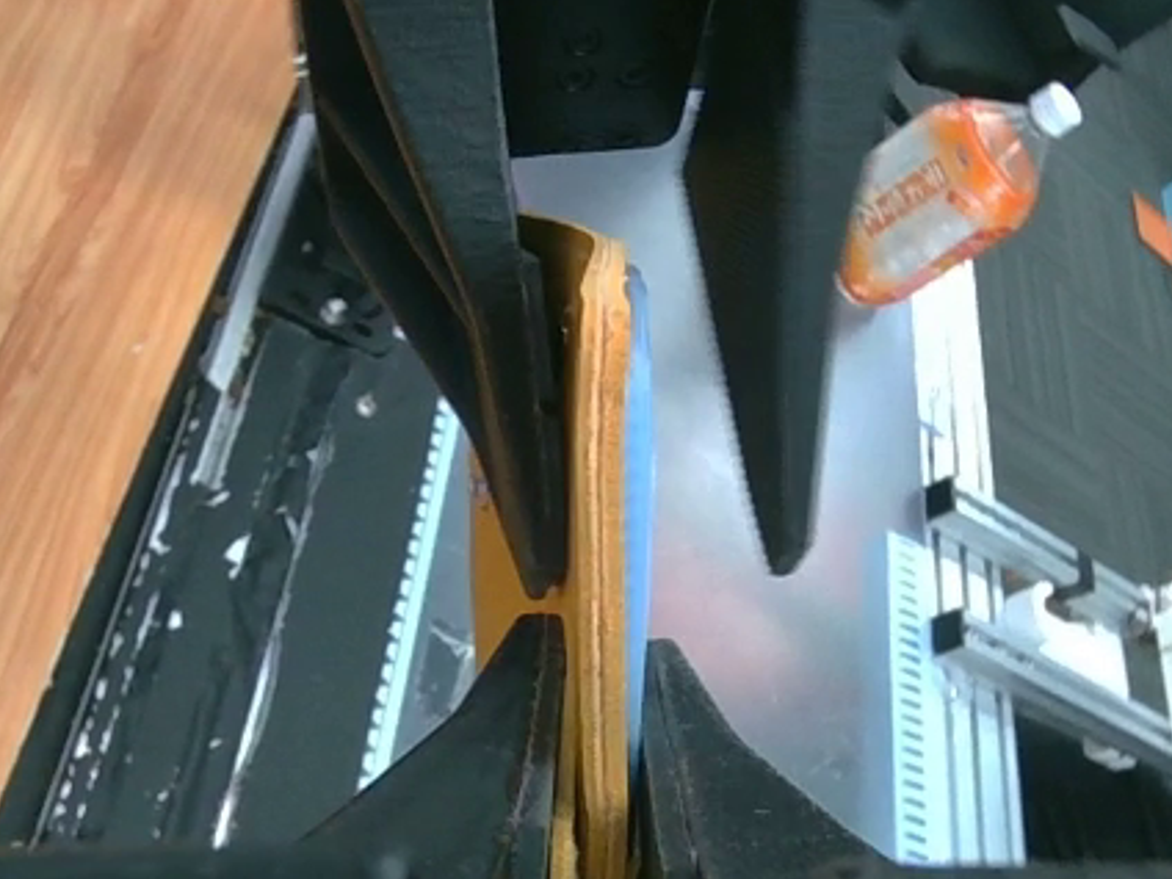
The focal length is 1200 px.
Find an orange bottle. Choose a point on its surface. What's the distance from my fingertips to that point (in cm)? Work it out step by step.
Where the fingertips would meet: at (601, 642), depth ≈ 14.9 cm
Orange bottle: at (949, 197), depth ≈ 82.9 cm
Forward = object depth - fingertip depth = 82.9 - 14.9 = 68.0 cm
Right of the fingertips ≈ 23.9 cm
Down from the fingertips ≈ -22.4 cm
Total distance = √(forward² + right² + down²) = √(68.0² + 23.9² + (-22.4)²) = 75.5 cm
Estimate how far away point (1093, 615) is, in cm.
95.1
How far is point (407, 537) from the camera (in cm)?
58.2
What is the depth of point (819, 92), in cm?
14.6
